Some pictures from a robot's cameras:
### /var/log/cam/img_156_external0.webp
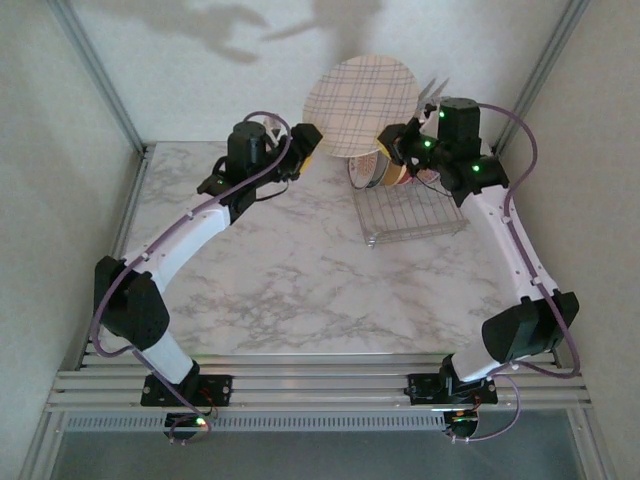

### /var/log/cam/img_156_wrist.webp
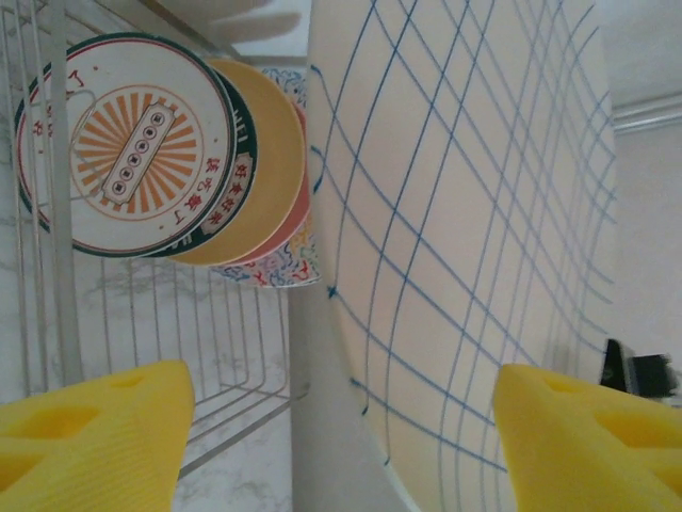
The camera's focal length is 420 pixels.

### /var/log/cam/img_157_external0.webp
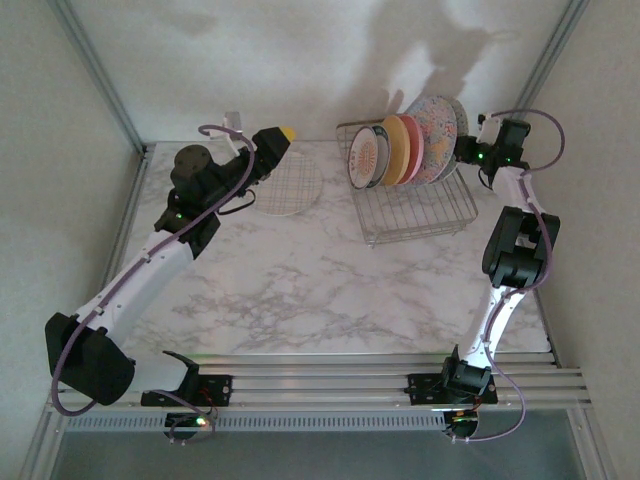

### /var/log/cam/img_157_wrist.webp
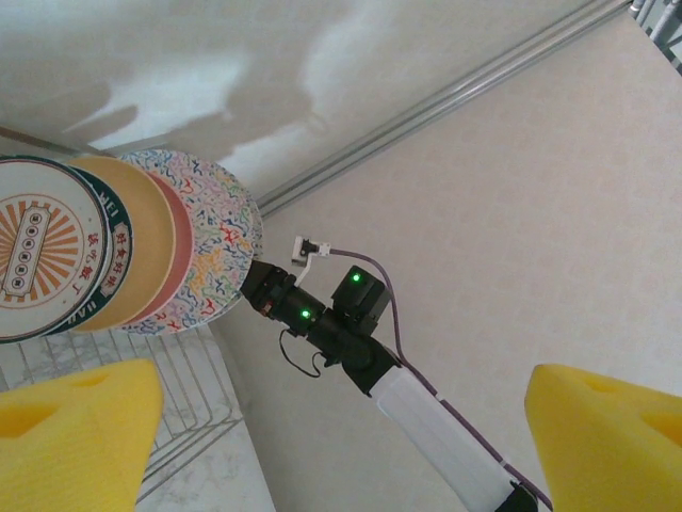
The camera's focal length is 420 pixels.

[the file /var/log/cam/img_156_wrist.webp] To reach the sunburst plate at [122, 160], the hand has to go left.
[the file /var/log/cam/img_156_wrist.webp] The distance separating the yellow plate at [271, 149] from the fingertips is 12.4 inches.
